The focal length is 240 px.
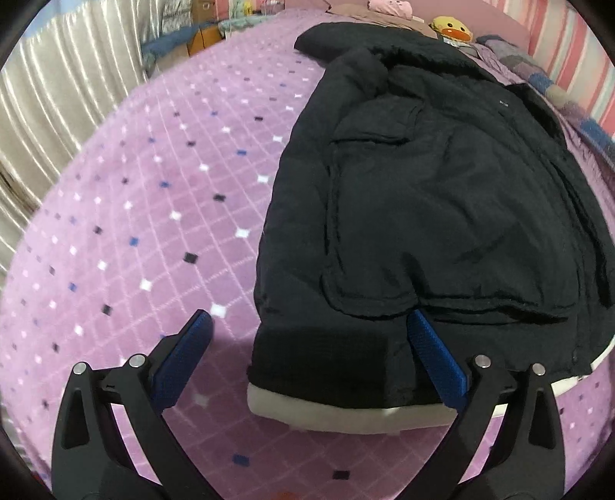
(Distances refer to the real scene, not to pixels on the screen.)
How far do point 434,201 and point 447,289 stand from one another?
0.141 feet

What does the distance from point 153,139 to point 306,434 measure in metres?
0.281

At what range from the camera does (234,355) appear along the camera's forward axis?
108mm

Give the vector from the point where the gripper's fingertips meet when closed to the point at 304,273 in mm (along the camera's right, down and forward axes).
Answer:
(-1, -24, -37)

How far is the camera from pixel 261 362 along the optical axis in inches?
3.19

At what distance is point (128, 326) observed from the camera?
0.357 ft

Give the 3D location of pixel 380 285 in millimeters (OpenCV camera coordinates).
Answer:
(28, 15, 89)

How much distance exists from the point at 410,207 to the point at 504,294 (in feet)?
0.210

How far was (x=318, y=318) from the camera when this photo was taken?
0.287 ft

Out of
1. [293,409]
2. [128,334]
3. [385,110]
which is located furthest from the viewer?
[385,110]

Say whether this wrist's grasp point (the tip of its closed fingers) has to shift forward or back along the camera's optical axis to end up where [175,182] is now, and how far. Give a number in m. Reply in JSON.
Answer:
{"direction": "forward", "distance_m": 0.033}

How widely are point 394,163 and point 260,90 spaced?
221 mm

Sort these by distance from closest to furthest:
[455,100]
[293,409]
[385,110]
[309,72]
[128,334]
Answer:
[293,409], [128,334], [385,110], [455,100], [309,72]

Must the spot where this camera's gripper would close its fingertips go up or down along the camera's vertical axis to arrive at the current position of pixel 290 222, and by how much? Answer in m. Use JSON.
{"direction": "up", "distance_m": 0.045}

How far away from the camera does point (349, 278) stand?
0.089 meters

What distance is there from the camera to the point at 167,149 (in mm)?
184

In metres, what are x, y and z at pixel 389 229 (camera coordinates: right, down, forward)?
(0.033, -0.007, 0.093)

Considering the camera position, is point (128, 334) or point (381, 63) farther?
point (381, 63)

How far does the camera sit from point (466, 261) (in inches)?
3.51

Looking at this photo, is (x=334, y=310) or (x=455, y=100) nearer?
(x=334, y=310)

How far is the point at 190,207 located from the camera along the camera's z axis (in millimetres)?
153

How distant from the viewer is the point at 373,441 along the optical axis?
87 millimetres

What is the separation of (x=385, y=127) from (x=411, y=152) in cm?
3.1

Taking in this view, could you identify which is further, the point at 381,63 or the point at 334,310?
the point at 381,63

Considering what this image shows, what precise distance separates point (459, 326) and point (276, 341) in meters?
0.079

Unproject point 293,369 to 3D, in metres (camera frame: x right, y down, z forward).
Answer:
(-0.005, 0.045, 0.079)

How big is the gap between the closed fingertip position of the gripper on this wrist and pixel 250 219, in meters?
0.067
